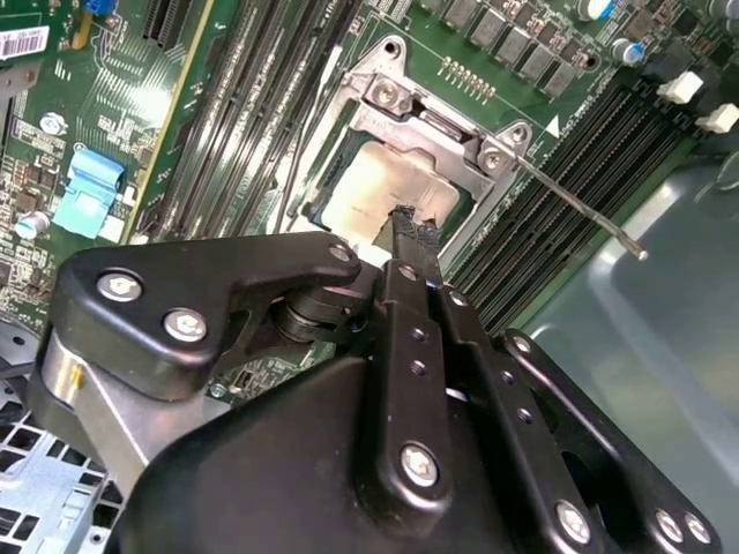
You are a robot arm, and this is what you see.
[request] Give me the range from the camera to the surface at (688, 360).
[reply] Around 14.6 centimeters.
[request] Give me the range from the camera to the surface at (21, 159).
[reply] Around 17.1 centimeters.
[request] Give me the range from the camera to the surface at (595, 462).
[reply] Around 9.4 centimeters.
